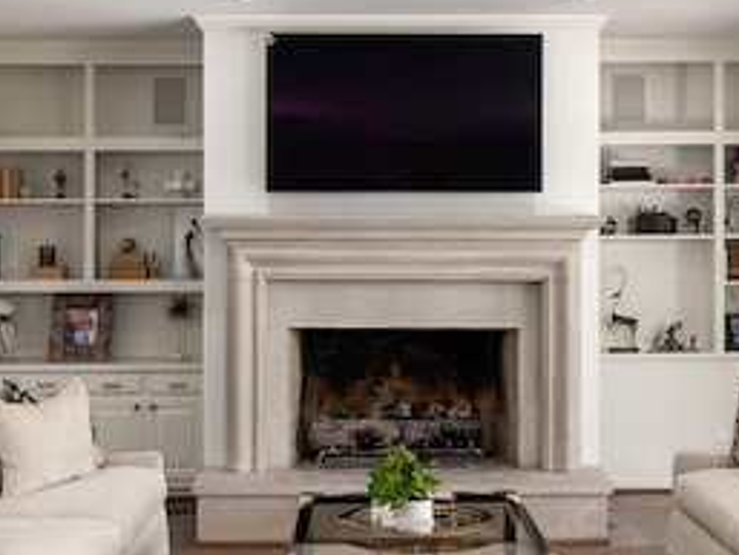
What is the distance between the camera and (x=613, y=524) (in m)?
6.69

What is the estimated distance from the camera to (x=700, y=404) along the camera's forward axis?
7.56m

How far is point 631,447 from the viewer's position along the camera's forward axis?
24.9 feet

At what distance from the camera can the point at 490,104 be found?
6710mm

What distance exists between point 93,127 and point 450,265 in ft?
7.86

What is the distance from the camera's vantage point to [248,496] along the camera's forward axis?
636 cm

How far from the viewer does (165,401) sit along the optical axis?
24.5ft

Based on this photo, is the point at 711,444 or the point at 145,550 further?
the point at 711,444

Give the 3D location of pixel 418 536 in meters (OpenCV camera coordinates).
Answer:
(0.16, 0.86, 4.41)

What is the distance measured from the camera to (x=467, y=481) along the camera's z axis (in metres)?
6.42

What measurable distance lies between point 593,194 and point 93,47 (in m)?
2.93

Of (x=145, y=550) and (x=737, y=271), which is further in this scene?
(x=737, y=271)

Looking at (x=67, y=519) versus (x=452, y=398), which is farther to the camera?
(x=452, y=398)

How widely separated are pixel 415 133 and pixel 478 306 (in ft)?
3.02

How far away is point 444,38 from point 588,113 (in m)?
0.82

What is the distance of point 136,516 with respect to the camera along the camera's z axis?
504 centimetres

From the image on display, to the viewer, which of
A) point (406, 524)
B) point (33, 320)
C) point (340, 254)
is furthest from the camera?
point (33, 320)

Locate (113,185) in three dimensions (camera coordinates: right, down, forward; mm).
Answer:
(-1483, -529, 7870)

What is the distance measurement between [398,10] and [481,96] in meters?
0.60

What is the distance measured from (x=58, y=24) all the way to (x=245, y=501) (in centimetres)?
267

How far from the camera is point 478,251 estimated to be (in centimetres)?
661

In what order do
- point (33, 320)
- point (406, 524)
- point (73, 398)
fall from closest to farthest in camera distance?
1. point (406, 524)
2. point (73, 398)
3. point (33, 320)

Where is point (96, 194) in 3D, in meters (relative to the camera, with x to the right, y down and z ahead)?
(-1.57, -0.48, 7.81)
